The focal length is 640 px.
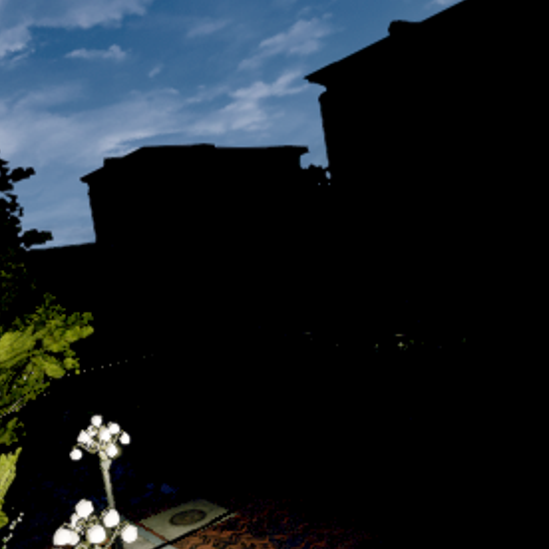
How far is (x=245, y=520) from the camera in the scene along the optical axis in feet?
55.9

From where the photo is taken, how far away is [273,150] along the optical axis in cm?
4906

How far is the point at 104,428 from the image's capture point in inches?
569

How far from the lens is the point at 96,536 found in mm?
8804
